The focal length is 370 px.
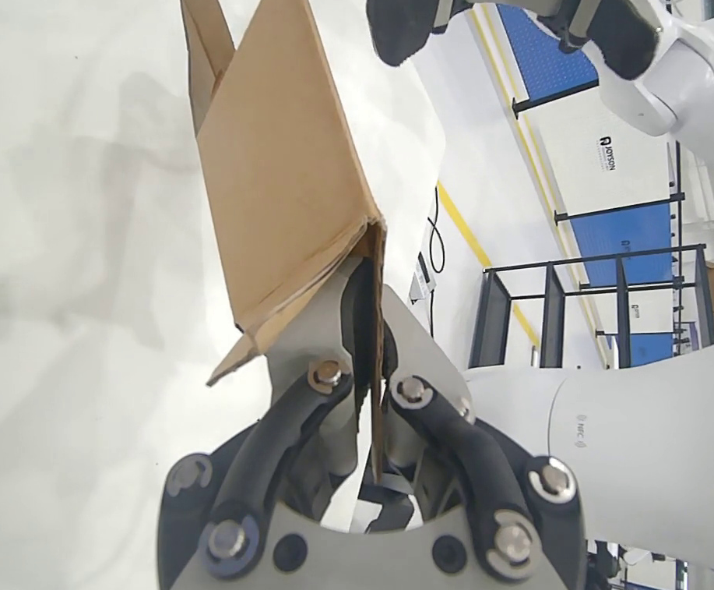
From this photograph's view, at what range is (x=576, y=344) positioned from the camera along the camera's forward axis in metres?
3.635

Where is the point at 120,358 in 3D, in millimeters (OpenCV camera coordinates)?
(-149, 40, 237)

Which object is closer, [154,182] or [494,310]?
[154,182]

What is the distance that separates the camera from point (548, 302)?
193.5cm

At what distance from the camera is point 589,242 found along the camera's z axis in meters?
3.722

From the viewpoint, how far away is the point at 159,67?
26.6 centimetres

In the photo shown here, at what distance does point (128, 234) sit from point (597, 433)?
504 millimetres

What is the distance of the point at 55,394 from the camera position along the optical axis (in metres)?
0.208

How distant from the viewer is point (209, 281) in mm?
290

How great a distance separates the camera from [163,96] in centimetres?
26.8

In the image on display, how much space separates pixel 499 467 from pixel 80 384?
0.241 metres

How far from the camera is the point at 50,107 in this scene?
213 millimetres

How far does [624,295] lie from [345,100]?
196.9cm

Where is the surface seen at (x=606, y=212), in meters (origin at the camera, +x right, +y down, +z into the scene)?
(2.421, -0.800, 3.438)

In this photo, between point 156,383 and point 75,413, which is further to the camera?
point 156,383

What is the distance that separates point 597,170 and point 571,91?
2.803 feet

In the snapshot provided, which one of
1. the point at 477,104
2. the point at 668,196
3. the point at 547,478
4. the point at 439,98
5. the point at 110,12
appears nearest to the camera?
the point at 547,478

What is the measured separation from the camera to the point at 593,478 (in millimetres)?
406

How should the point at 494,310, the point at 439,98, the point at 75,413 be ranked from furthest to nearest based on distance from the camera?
the point at 494,310 > the point at 439,98 > the point at 75,413

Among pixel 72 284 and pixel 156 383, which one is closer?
pixel 72 284

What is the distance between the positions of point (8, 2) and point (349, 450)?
301 mm

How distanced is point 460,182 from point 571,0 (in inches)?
81.67

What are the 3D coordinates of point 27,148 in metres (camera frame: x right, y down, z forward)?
(-0.185, -0.082, 0.205)
